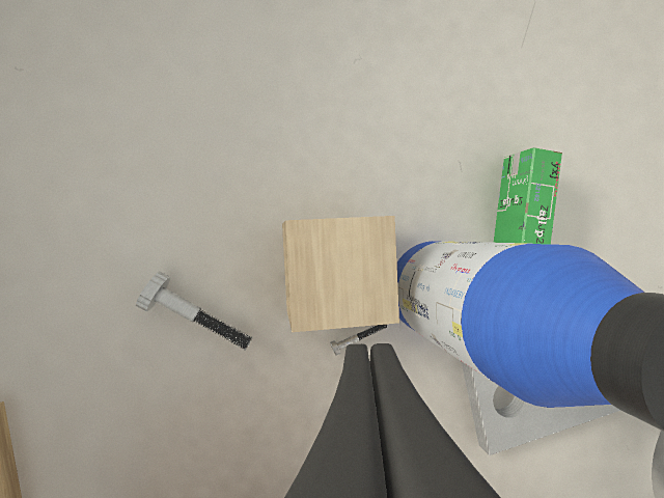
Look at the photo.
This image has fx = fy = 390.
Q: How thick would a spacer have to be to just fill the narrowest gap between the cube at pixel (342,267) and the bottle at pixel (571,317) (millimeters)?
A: 10
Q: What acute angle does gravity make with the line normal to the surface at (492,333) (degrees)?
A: 65
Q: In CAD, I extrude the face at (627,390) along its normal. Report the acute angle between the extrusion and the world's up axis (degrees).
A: 90
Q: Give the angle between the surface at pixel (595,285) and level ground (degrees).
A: 65
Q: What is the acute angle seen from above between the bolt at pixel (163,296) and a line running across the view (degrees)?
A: 32
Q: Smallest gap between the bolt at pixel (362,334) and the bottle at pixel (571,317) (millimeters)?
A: 8
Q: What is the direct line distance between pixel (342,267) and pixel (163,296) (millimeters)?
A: 87
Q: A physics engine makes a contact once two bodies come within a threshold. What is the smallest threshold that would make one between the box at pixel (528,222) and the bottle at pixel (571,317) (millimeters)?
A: 16
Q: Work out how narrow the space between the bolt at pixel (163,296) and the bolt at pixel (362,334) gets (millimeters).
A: 40
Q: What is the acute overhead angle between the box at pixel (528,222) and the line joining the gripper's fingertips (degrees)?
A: 83
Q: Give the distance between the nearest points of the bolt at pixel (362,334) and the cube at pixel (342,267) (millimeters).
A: 10
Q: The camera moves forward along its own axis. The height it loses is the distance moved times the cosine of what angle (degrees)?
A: 9
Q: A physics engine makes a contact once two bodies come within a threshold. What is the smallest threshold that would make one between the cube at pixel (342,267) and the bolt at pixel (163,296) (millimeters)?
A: 20
